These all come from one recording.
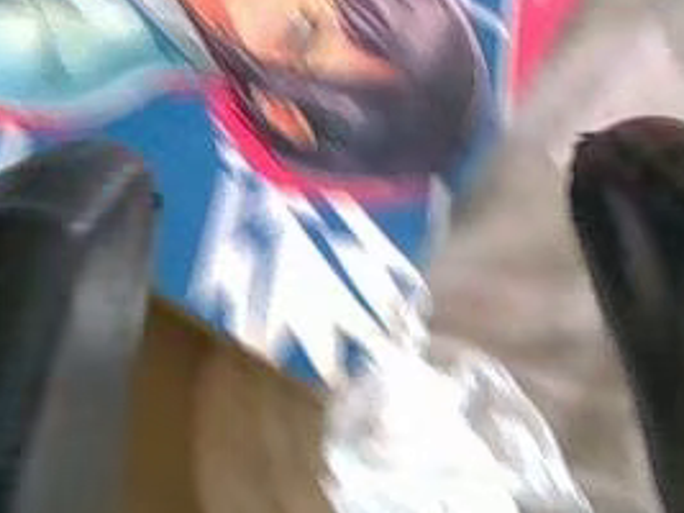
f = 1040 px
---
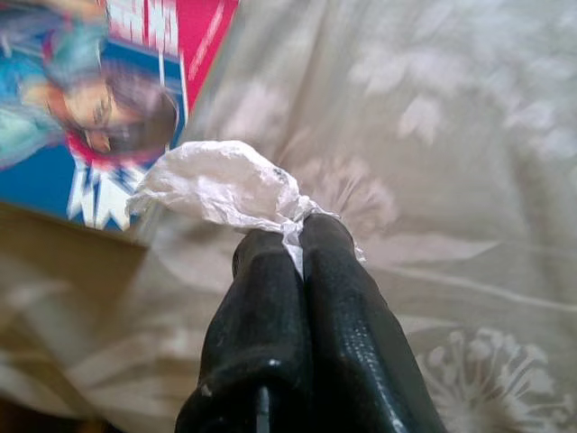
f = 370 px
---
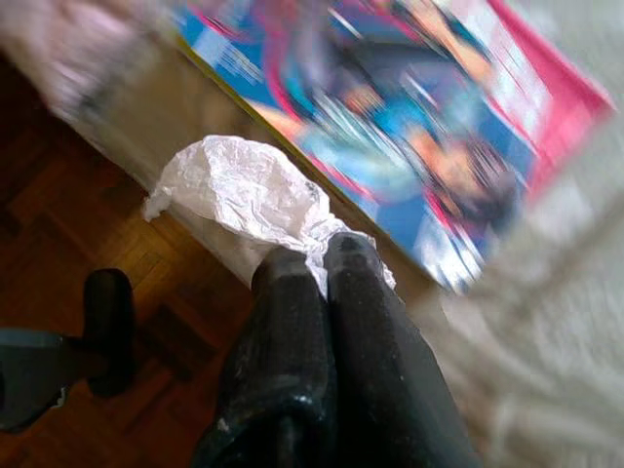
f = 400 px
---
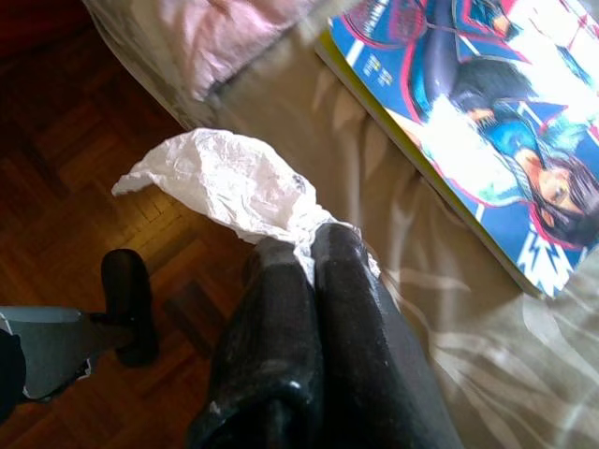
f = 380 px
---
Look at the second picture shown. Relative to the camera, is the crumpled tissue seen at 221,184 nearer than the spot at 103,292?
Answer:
Yes
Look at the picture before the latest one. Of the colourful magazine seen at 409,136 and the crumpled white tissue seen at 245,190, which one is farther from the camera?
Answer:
Given the crumpled white tissue seen at 245,190 and the colourful magazine seen at 409,136, the farther one from the lens is the colourful magazine.
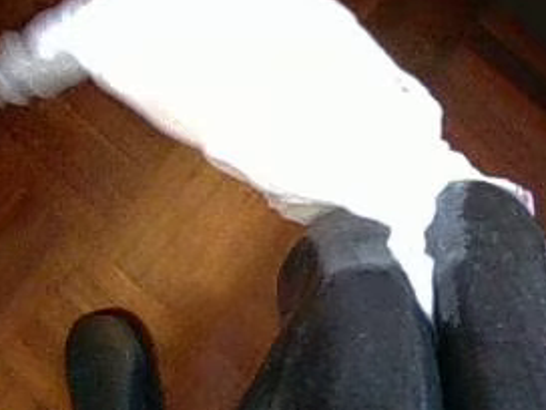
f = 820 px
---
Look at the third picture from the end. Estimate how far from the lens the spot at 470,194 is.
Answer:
The distance from the camera to the spot at 470,194 comes out to 20.7 cm.
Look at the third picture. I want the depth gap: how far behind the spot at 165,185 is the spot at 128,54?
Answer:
The camera's distance to the spot at 128,54 is greater than its distance to the spot at 165,185 by 11.1 cm.
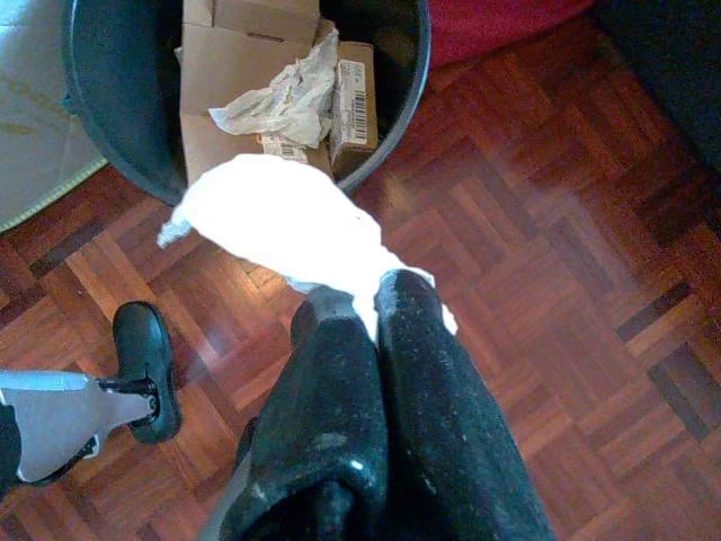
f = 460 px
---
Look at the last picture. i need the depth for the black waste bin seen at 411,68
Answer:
The distance from the camera to the black waste bin seen at 411,68 is 39.0 cm.
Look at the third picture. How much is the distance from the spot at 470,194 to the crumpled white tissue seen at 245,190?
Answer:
Between the spot at 470,194 and the crumpled white tissue seen at 245,190, the distance is 14.9 cm.
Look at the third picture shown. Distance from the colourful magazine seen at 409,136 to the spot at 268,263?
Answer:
The vector from the spot at 268,263 to the colourful magazine seen at 409,136 has a length of 14.8 cm.
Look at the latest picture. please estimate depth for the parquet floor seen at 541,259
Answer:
The distance between the lens and the parquet floor seen at 541,259 is 64.8 cm.
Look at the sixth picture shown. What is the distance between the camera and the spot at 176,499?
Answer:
Along the camera's viewing axis, the spot at 176,499 is 65.6 cm out.
